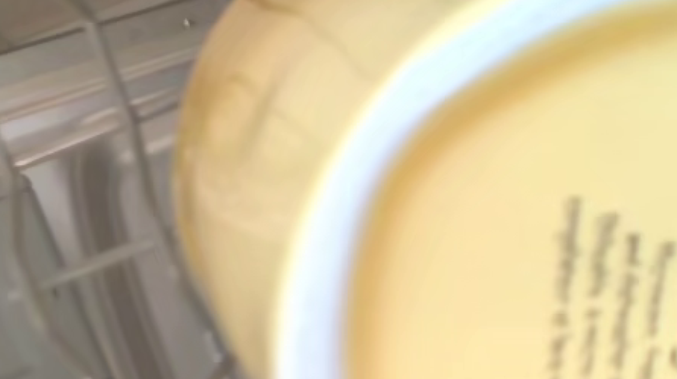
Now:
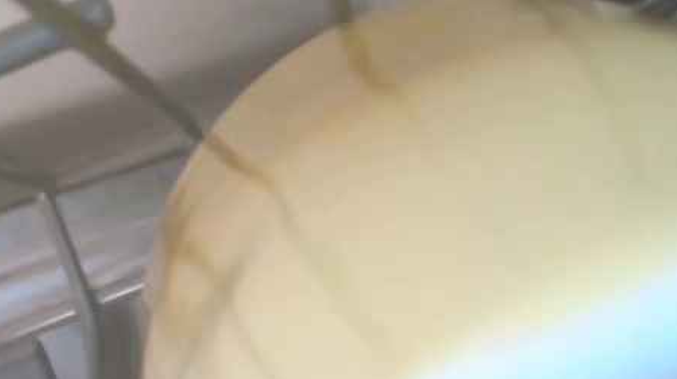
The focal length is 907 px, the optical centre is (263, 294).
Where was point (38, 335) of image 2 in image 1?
[27, 171]
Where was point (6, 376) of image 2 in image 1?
out of view
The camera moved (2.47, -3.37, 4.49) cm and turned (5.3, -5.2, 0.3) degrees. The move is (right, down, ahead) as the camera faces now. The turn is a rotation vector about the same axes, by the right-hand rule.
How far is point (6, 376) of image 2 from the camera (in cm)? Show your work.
In image 1: out of view, so can't triangulate
Estimated depth: about 38.1 cm
